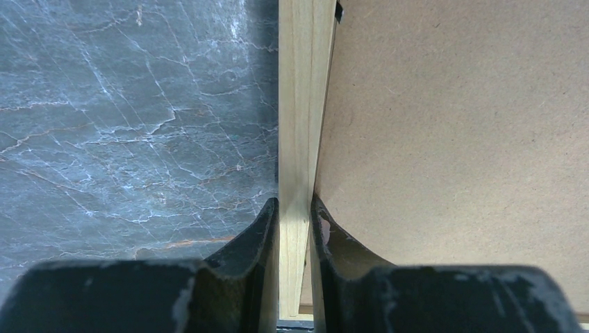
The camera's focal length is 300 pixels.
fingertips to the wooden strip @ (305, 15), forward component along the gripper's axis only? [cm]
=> 0.6 cm
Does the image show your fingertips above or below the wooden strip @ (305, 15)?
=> below
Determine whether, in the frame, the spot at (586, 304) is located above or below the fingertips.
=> below
